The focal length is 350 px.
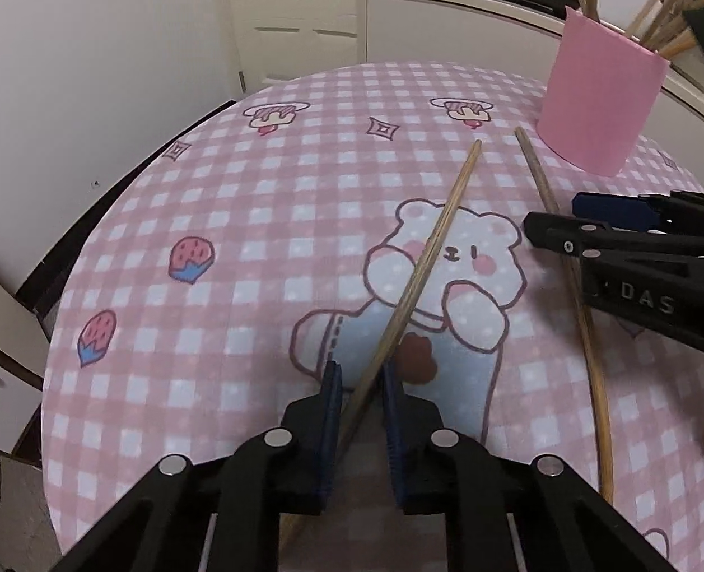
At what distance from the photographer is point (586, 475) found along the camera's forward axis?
9.9 centimetres

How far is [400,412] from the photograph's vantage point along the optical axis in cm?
9.0

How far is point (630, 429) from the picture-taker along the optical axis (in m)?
0.106

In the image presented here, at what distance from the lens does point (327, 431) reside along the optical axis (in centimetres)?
8.3

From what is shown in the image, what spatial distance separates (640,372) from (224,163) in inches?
10.59

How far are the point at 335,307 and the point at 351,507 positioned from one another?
8.1 centimetres

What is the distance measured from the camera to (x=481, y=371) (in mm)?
128

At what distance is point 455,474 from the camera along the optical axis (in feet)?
0.214

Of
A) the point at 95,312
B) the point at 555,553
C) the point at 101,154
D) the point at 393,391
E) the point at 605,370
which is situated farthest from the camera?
the point at 101,154

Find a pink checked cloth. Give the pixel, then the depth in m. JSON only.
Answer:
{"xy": [259, 210], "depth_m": 0.181}

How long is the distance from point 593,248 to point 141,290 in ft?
0.672

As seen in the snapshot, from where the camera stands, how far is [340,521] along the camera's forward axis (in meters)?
0.100

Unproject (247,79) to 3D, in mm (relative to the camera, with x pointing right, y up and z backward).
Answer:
(-486, 947, -1345)

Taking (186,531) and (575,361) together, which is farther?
(575,361)

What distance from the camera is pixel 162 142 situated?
128.6 centimetres

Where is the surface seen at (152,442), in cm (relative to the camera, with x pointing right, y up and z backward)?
(-8.2, -6.3, -11.3)

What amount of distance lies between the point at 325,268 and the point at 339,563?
0.124m

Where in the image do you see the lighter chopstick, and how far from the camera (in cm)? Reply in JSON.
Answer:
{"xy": [435, 247], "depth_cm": 16.3}

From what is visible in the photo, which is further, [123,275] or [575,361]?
[123,275]
